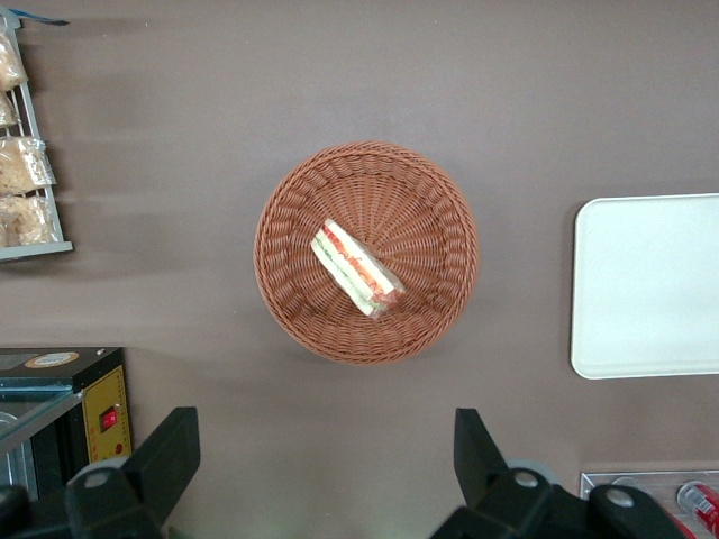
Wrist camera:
What's the approach distance from the fingertips to the sandwich (centimeters)? Leave out the unit.

37.4

how far left or right do the fingers have to go to be in line with the sandwich
(in centimeters)

right by 0.7

